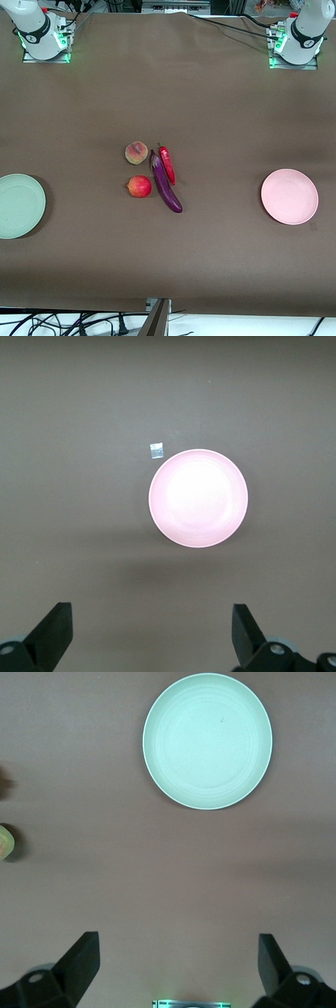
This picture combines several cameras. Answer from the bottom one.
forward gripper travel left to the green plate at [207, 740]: 0.35 metres
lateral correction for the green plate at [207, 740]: right
